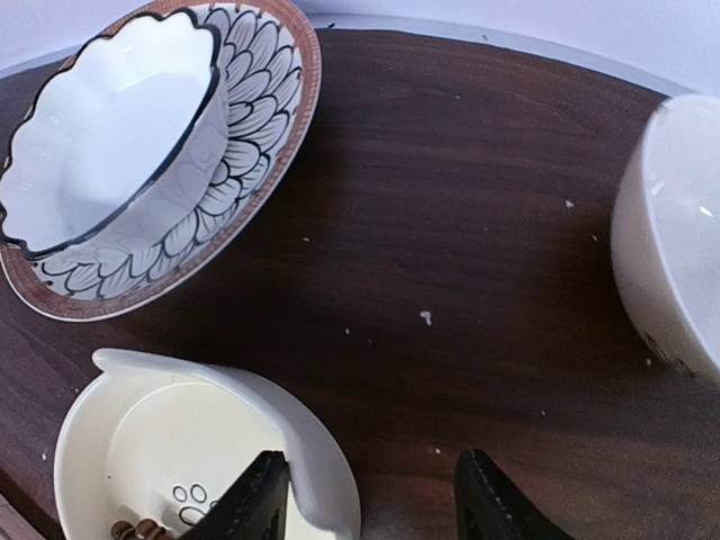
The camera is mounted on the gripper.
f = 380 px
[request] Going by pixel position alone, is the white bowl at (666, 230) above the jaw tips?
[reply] Yes.
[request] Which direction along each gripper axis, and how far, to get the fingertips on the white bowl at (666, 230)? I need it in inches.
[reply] Right 5.2 in / up 1.9 in / forward 2.6 in.
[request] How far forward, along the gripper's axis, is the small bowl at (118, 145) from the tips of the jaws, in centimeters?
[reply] About 12.2 cm.
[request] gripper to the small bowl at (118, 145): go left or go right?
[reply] Left.
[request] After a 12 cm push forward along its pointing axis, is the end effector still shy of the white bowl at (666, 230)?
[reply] No.
